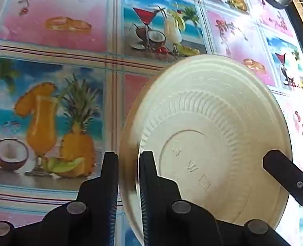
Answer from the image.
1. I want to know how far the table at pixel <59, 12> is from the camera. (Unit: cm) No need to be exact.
26 cm
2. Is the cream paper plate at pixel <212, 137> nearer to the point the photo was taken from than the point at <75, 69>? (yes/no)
Yes
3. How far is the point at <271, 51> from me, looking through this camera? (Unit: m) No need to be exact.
0.43 m
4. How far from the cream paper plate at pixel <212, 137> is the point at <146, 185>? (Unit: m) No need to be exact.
0.11 m
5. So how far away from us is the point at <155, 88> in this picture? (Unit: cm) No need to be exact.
14 cm
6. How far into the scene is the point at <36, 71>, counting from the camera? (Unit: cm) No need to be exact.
23 cm
